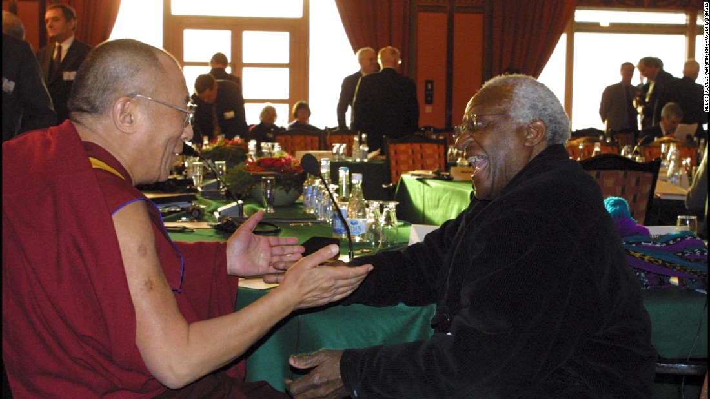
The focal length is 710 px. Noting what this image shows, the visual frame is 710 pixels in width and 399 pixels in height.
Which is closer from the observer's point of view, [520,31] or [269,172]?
[269,172]

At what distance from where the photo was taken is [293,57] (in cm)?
1057

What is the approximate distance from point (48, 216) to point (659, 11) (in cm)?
1143

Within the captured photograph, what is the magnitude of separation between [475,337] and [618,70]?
35.0 feet

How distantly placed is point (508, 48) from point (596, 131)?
1797mm

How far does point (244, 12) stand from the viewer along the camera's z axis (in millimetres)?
10352

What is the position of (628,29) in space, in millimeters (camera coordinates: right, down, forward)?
(4170, -2599, 10906)

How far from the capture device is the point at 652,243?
1977 millimetres

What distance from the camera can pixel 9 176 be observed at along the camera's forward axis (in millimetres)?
1228

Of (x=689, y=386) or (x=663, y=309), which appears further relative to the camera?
(x=689, y=386)

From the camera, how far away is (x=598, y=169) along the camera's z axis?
3.34m

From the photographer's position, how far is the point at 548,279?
1335mm

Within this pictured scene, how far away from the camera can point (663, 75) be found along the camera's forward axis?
8.73 metres

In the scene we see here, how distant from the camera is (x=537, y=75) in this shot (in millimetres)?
10836

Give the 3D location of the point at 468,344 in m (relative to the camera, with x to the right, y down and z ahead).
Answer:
(0.22, 0.27, 1.35)

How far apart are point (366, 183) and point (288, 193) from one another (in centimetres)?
250

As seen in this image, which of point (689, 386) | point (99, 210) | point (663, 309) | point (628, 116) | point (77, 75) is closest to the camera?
point (99, 210)

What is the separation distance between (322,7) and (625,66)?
442 centimetres

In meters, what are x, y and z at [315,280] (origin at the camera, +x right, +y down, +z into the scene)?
(-0.08, 0.17, 1.50)

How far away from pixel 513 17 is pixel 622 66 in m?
1.73

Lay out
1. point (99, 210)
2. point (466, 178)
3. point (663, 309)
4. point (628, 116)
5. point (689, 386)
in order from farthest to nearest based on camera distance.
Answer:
1. point (628, 116)
2. point (466, 178)
3. point (689, 386)
4. point (663, 309)
5. point (99, 210)

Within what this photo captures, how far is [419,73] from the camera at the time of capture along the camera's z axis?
10.7 meters

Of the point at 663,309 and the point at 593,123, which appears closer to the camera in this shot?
the point at 663,309
